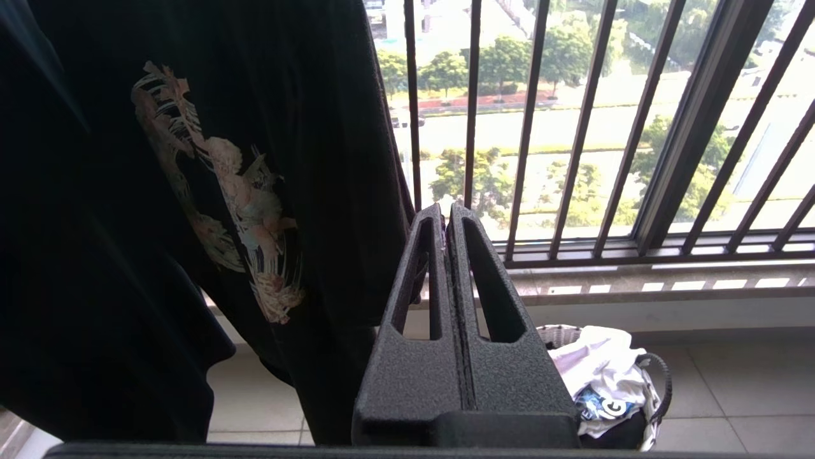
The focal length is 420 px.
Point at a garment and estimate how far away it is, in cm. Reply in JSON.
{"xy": [595, 361], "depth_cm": 91.7}
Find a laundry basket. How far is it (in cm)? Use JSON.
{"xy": [558, 335], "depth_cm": 101.1}
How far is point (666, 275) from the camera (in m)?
1.188
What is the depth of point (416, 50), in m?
0.834
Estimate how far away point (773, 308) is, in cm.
119.1
